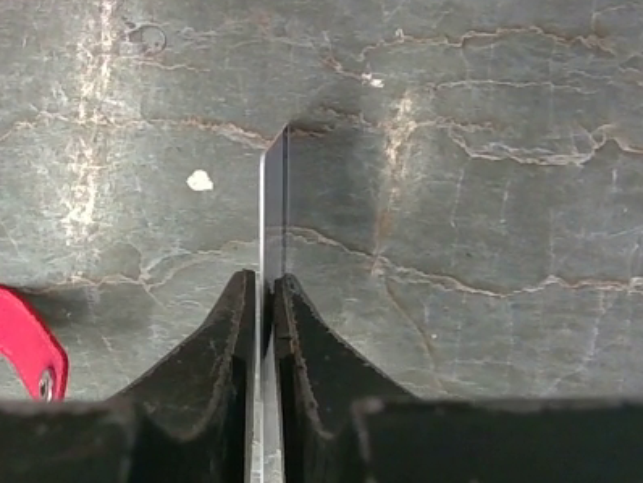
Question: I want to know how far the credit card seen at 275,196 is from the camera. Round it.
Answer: 18 centimeters or so.

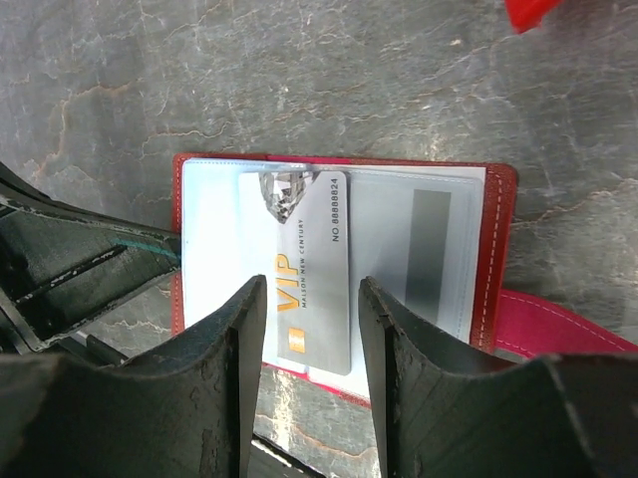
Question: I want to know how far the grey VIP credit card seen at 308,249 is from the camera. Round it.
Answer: 16 centimeters or so.

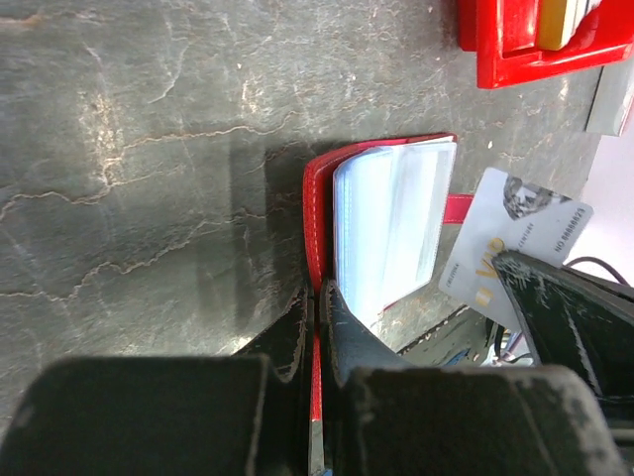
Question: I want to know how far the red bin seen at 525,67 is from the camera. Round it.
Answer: 19 centimeters or so.

